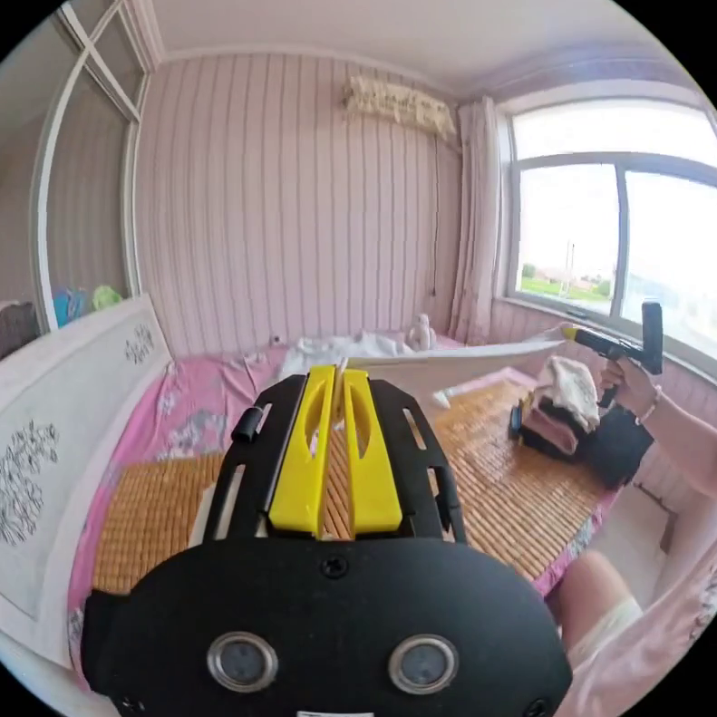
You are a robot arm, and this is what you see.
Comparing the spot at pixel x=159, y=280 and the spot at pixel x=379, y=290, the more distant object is the spot at pixel x=379, y=290.
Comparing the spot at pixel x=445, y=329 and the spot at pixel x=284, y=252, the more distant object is the spot at pixel x=445, y=329.
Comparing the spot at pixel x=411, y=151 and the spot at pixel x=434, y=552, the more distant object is the spot at pixel x=411, y=151.
